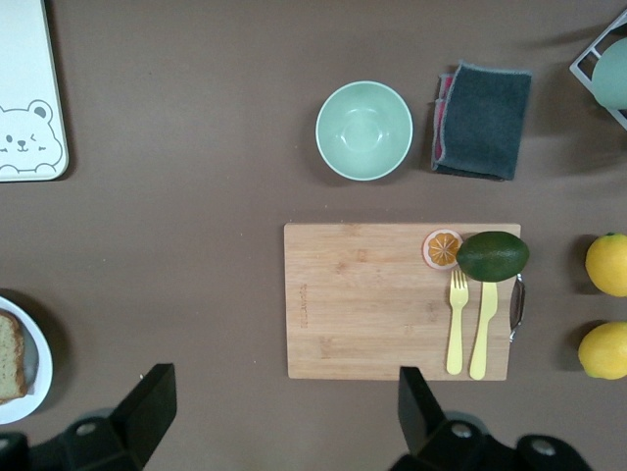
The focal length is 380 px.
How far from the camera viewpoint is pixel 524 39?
1.615 ft

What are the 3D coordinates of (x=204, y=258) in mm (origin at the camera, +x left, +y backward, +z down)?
(167, -568, 32)

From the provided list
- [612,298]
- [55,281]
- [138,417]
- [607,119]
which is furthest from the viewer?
[55,281]

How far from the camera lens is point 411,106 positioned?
1.687 feet

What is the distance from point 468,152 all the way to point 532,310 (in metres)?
0.257

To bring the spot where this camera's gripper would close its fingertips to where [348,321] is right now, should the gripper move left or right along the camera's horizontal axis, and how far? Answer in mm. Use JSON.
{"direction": "right", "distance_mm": 58}

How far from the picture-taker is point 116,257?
575 mm

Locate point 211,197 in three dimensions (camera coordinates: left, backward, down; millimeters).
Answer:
(152, -551, -57)

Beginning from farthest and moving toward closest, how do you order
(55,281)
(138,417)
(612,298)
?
(55,281)
(612,298)
(138,417)

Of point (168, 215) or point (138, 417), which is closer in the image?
point (138, 417)

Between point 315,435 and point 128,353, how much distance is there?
1.074 feet

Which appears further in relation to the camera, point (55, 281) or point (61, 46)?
point (55, 281)

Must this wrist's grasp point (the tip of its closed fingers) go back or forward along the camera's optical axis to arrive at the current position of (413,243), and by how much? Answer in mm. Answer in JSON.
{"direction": "forward", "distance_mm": 368}

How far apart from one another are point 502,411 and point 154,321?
560mm

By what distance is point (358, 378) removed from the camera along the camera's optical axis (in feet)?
1.889

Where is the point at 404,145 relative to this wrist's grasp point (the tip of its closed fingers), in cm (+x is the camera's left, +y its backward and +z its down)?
(-12.2, -31.2, -17.5)

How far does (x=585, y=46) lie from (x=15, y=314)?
890mm

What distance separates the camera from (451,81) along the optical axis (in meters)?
0.494

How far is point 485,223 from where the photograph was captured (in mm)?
536

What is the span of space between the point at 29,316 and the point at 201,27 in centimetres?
51.7

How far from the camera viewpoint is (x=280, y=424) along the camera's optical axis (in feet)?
1.997

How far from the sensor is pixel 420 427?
117 mm

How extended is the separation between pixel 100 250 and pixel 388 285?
17.19 inches

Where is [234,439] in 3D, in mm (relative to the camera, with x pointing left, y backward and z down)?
(133, -618, 331)

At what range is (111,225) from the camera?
0.566m

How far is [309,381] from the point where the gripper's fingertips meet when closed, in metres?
0.459

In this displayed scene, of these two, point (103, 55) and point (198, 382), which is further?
point (198, 382)
